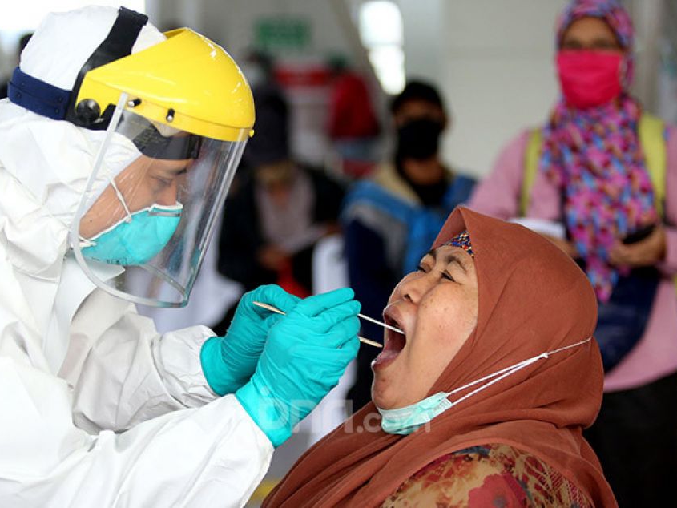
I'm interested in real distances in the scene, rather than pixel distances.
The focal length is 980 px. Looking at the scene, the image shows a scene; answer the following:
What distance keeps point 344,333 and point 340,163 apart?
8.01 m

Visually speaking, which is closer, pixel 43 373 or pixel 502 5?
pixel 43 373

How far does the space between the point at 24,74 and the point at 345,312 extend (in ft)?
2.28

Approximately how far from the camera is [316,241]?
422cm

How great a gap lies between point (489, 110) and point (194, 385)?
3189mm

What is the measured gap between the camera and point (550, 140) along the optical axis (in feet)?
9.44

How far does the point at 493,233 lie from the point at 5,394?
35.1 inches

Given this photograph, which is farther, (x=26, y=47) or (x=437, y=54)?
(x=437, y=54)

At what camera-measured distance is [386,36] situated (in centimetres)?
1007

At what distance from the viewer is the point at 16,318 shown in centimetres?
158

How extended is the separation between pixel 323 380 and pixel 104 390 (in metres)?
0.57

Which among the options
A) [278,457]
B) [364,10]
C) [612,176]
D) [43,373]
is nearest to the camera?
[43,373]

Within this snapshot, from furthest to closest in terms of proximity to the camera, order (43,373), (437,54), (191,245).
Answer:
(437,54) → (191,245) → (43,373)

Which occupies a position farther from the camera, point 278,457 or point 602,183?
point 278,457

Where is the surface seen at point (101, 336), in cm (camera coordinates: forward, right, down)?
(202, -49, 17)

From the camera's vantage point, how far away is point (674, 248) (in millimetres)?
2662

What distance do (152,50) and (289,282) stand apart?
2.53m

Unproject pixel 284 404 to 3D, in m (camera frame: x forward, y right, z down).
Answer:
(1.59, -0.09, 0.24)

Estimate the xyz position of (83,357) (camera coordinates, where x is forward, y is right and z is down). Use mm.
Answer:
(1965, -511, 208)

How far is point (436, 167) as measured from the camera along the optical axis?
3.63 metres

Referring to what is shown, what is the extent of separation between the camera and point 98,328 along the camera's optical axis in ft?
6.52

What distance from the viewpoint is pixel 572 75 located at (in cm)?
285

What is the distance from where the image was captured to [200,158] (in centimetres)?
177
